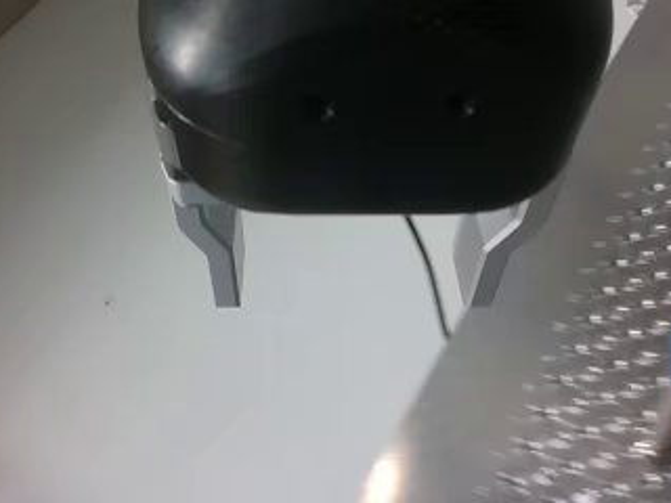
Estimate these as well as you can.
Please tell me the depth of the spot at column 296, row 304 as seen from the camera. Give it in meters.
1.238 m.
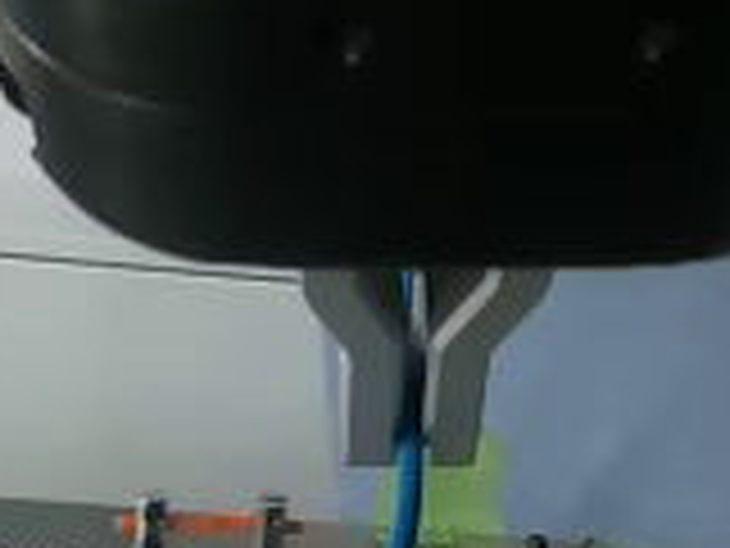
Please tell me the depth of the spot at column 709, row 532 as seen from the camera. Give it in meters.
0.890 m.
